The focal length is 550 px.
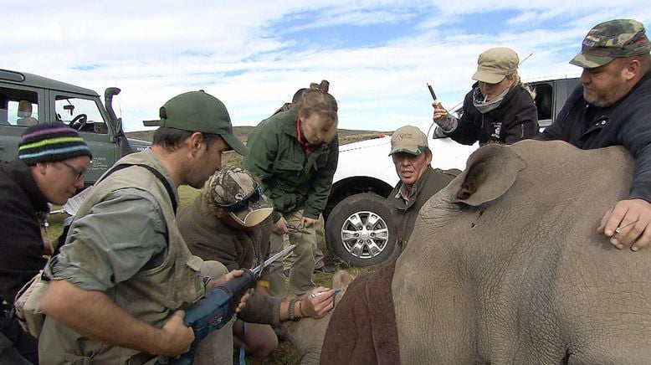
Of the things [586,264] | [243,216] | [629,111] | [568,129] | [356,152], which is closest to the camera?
[586,264]

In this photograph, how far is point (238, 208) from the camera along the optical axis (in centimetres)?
408

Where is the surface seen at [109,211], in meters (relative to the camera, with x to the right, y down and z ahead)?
(-0.93, 0.12, 2.37)

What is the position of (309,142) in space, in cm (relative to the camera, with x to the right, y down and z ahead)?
(-16, -40, 557)

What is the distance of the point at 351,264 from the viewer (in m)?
8.16

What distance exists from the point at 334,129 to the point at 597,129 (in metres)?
3.12

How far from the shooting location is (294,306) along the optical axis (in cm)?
359

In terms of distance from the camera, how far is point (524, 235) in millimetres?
2125

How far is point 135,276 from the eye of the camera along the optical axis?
2.59 m

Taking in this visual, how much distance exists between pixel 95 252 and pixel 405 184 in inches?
111

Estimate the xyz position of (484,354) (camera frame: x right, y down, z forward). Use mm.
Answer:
(614, 663, 2135)

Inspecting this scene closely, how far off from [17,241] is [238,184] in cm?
146

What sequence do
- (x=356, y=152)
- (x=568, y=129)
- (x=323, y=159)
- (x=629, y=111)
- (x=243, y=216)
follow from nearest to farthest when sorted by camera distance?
(x=629, y=111)
(x=568, y=129)
(x=243, y=216)
(x=323, y=159)
(x=356, y=152)

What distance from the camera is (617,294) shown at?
6.05 ft

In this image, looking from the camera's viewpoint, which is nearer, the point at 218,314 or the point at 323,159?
the point at 218,314

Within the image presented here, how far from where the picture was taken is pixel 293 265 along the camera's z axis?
640 cm

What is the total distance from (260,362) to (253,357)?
0.08 metres

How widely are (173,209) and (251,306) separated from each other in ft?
4.87

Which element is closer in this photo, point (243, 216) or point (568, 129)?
point (568, 129)

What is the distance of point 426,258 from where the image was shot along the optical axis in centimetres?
234

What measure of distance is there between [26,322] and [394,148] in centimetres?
282

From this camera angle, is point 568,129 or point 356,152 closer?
point 568,129

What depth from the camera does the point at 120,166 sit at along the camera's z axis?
277 centimetres
